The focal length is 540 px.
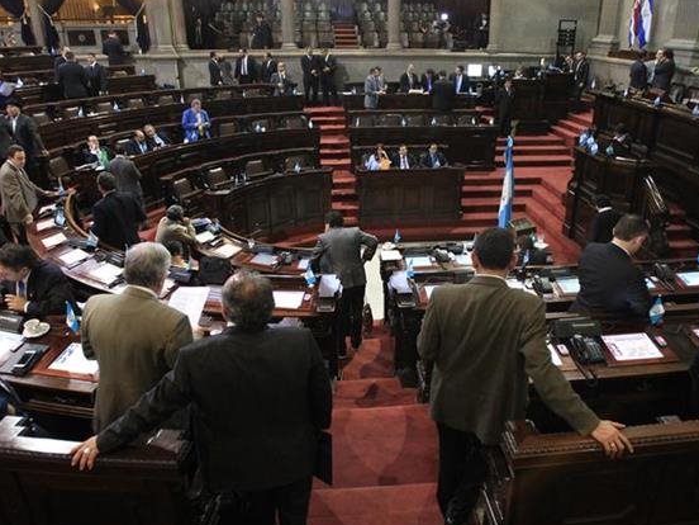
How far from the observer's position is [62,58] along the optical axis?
1076 centimetres

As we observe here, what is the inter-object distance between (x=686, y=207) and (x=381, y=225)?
4.81 meters

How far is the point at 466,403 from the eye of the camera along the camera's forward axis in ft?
7.80

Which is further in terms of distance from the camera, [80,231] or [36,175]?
[36,175]

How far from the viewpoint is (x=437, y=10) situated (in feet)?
60.9

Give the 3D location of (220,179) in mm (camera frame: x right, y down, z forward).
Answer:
(-1977, -1291, 8586)

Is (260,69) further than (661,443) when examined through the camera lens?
Yes

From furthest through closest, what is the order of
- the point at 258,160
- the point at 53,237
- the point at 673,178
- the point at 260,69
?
the point at 260,69
the point at 258,160
the point at 673,178
the point at 53,237

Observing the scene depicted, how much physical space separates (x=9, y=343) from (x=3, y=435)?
64.1 inches

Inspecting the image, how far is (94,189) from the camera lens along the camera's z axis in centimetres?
769

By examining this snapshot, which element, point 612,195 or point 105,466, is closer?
point 105,466

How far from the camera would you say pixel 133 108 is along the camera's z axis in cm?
986

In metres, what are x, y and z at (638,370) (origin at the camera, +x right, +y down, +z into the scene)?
(1.65, 0.62, 2.99)

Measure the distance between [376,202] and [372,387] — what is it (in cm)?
540

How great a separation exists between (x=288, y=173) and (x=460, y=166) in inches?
118

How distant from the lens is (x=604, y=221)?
17.7 ft

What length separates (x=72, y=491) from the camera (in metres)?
2.18

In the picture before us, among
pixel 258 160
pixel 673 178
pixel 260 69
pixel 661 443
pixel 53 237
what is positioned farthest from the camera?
pixel 260 69

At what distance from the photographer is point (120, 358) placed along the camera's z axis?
2323 mm

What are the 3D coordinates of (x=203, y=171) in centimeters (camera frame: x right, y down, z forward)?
(-231, -145, 884)

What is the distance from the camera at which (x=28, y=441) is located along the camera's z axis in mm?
2150

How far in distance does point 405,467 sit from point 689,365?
5.66ft

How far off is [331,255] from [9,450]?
131 inches
